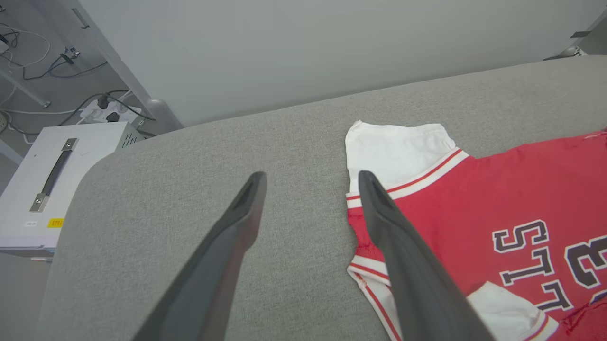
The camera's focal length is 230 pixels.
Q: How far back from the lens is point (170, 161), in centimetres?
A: 31.5 centimetres
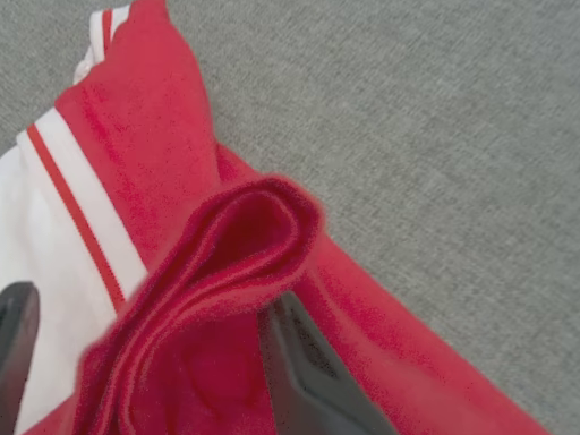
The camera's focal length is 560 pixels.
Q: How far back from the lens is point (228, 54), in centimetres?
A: 19.0 centimetres
